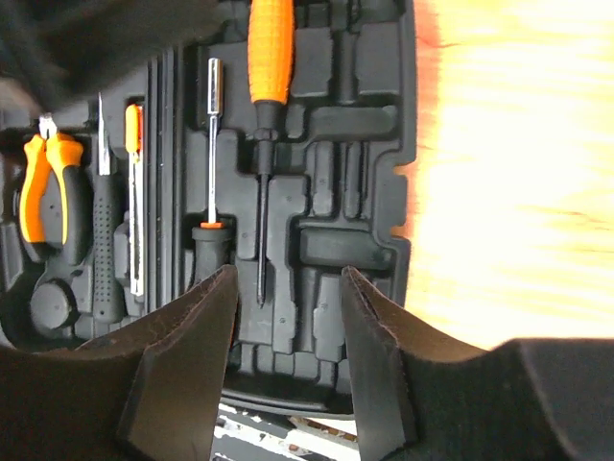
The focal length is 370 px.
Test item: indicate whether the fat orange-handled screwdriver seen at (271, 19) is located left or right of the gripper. left
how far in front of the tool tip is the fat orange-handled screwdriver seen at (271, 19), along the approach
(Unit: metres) ~0.142 m
